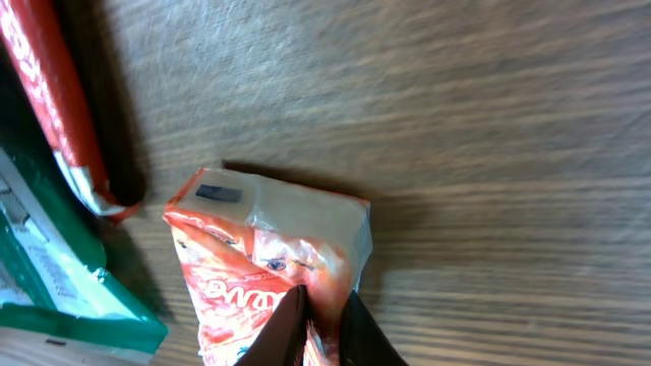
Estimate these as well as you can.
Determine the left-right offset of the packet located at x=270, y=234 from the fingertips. 1.3 cm left
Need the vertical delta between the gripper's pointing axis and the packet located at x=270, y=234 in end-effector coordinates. 2.5 cm up
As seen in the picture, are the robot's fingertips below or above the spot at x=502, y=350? above
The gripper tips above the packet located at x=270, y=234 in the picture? no
